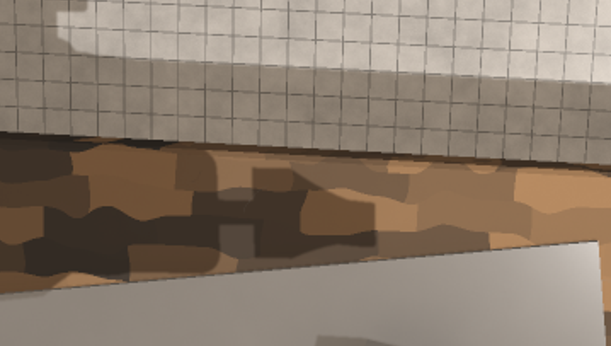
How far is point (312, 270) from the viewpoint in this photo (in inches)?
11.69

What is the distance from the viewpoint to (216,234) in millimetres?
306

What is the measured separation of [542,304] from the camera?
278 millimetres

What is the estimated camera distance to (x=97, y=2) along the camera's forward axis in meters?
0.99
